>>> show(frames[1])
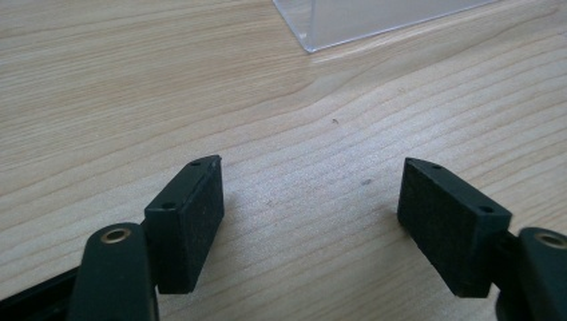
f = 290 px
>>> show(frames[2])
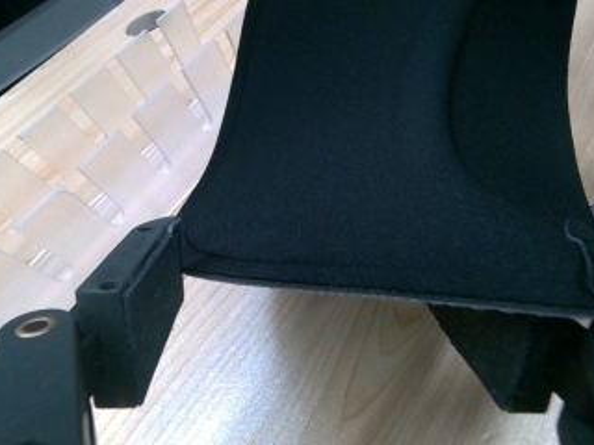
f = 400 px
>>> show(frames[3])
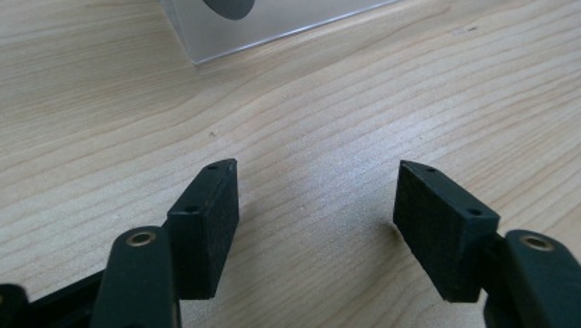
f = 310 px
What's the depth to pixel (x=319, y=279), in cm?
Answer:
Around 13.4 centimeters
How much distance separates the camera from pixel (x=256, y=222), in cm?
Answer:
Around 13.8 centimeters
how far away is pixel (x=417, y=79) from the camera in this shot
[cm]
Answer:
Around 19.3 centimeters
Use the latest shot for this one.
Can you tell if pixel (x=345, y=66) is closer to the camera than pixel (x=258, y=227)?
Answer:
No
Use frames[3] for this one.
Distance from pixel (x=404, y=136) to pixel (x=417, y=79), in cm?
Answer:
Around 4.6 centimeters
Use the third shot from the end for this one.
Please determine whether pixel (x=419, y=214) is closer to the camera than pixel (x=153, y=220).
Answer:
No
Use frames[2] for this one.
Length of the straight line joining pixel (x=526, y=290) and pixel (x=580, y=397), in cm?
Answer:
Around 2.2 centimeters
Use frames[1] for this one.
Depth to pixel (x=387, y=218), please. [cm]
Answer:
Around 14.8 centimeters
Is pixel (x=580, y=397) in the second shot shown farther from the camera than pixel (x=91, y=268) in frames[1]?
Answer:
Yes
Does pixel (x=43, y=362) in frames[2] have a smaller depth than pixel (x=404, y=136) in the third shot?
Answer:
Yes
